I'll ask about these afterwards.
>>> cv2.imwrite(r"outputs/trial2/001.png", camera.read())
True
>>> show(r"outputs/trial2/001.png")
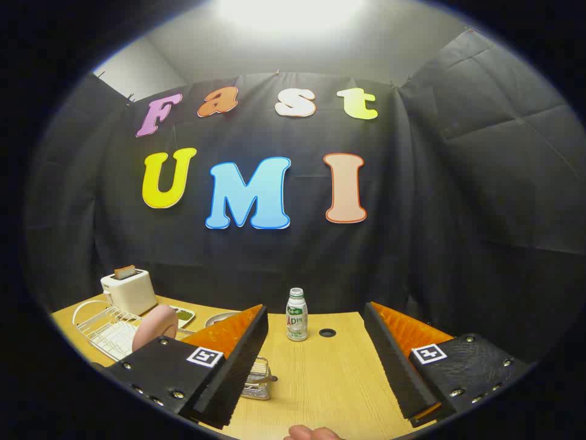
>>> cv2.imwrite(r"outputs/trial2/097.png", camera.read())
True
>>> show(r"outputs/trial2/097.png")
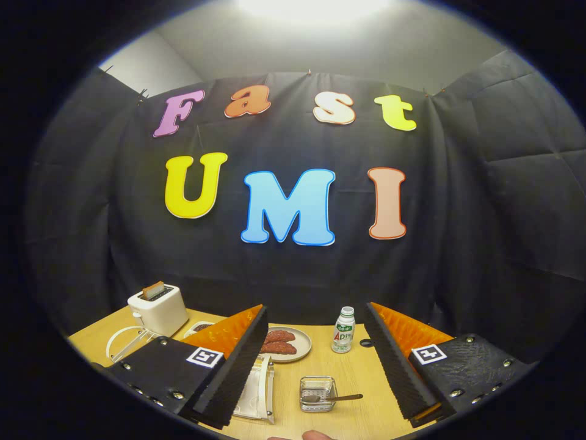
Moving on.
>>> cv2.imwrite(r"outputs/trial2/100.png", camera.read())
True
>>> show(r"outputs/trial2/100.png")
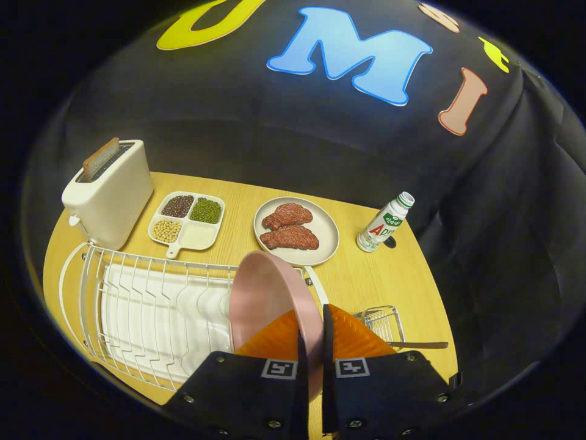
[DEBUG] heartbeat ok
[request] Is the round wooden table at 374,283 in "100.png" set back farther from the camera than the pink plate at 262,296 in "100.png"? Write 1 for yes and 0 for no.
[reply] 1
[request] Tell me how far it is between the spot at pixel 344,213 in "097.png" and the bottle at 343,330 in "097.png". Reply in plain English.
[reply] The distance of the spot at pixel 344,213 in "097.png" from the bottle at 343,330 in "097.png" is about 41.1 cm.
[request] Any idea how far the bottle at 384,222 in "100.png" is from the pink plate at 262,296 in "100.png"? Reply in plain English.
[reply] The Euclidean distance from the bottle at 384,222 in "100.png" to the pink plate at 262,296 in "100.png" measures 29.9 cm.
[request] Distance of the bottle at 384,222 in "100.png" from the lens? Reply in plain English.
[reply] From where the picture was taken, the bottle at 384,222 in "100.png" is about 38.3 cm away.
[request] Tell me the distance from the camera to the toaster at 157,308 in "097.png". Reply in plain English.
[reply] From the lens, the toaster at 157,308 in "097.png" is about 43.4 cm away.
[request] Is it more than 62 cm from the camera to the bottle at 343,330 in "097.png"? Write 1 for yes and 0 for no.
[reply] 0
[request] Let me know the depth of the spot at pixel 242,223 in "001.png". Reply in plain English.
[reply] Looking through the camera, the spot at pixel 242,223 in "001.png" is about 68.4 cm away.
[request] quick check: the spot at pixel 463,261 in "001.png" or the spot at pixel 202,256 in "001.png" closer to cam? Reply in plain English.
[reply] Weighing the spot at pixel 463,261 in "001.png" against the spot at pixel 202,256 in "001.png" for camera distance, the nearer is the spot at pixel 463,261 in "001.png".
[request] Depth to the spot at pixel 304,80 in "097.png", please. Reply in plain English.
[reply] Along the camera's viewing axis, the spot at pixel 304,80 in "097.png" is 69.8 cm out.
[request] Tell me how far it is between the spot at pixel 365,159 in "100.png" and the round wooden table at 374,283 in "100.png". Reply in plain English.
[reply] Going straight from the spot at pixel 365,159 in "100.png" to the round wooden table at 374,283 in "100.png" covers 36.0 cm.
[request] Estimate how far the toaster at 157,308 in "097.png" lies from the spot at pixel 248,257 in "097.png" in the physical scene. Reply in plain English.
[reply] Going straight from the spot at pixel 248,257 in "097.png" to the toaster at 157,308 in "097.png" covers 38.6 cm.
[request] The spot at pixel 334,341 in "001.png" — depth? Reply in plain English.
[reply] Measured from the camera, the spot at pixel 334,341 in "001.png" is 43.2 cm away.
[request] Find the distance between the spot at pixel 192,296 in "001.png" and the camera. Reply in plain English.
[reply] Judging by eye, the spot at pixel 192,296 in "001.png" is 68.2 cm from the camera.
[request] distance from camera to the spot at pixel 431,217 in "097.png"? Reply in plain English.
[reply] The estimated depth of the spot at pixel 431,217 in "097.png" from the camera is 62.2 cm.
